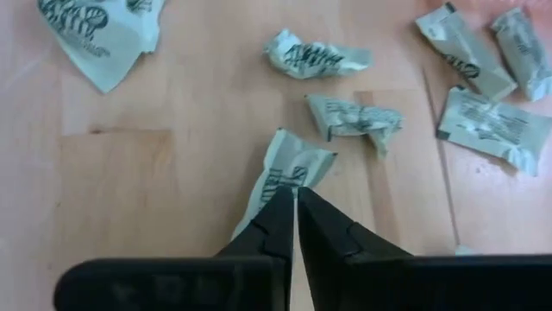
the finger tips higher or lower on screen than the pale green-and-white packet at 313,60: lower
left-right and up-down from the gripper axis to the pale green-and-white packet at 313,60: right 0.8 centimetres, then up 5.1 centimetres
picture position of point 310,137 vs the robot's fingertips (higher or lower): higher
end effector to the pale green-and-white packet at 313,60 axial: 4.4 centimetres
